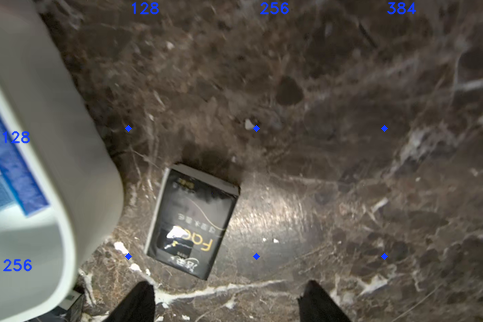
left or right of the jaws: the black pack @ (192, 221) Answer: left
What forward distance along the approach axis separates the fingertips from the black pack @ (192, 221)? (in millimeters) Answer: 51 mm
